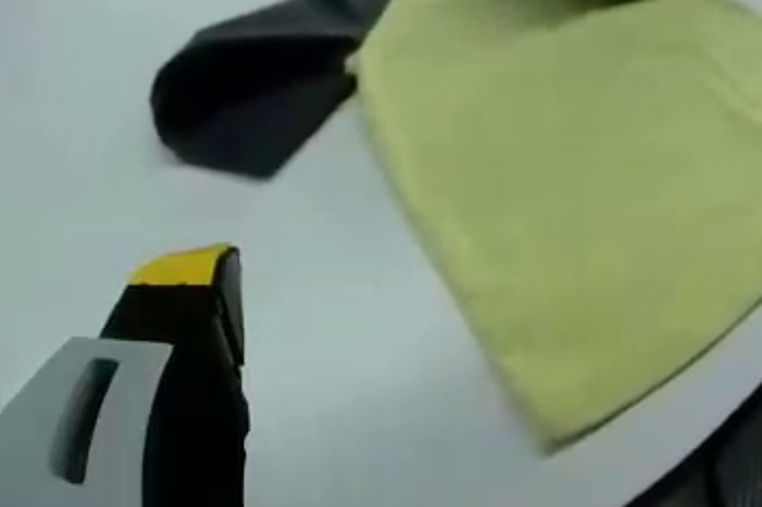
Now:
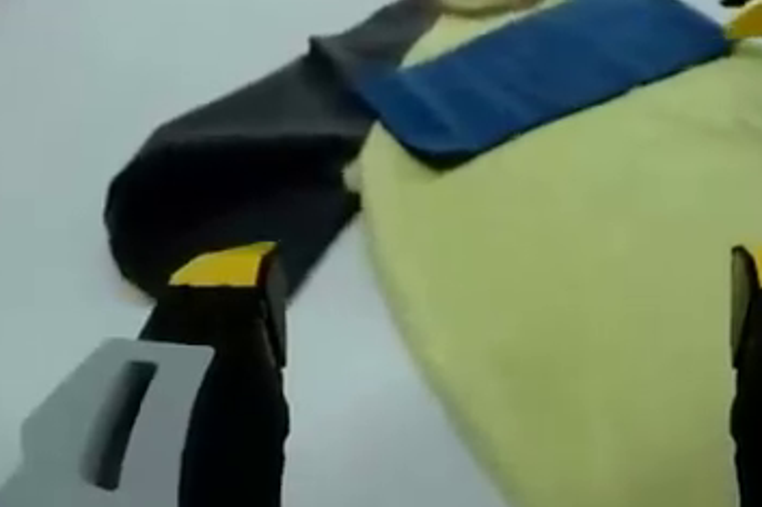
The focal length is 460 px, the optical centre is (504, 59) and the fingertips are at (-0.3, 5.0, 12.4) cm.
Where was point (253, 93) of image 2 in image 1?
[274, 10]
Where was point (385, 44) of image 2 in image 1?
out of view
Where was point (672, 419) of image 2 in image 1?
[624, 273]
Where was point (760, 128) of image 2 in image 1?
[704, 44]
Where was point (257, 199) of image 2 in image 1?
[276, 86]
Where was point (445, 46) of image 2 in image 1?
out of view
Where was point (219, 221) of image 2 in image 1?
[242, 105]
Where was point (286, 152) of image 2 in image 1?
[302, 45]
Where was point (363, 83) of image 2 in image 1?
[364, 6]
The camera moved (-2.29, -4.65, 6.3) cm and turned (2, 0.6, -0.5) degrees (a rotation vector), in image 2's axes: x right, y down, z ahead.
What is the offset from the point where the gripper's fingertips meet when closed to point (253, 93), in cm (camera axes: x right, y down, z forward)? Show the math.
In image 1: (274, 10)
Lens distortion: too large to triangulate
Depth ≈ 24.6 cm
Right of the camera ≈ -15.0 cm
Down from the camera ≈ 2.1 cm
Offset = (right, down, depth) − fingertips = (-15.0, 2.1, 24.6) − (-0.3, 5.0, 12.4) = (-14.7, -2.9, 12.2) cm
Between the fingers? no
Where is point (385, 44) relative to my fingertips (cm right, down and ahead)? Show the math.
In image 1: out of view, so can't triangulate
Depth ≈ 32.9 cm
Right of the camera ≈ -8.7 cm
Down from the camera ≈ -1.1 cm
Offset = (right, down, depth) − fingertips = (-8.7, -1.1, 32.9) − (-0.3, 5.0, 12.4) = (-8.4, -6.1, 20.5) cm
Between the fingers? no
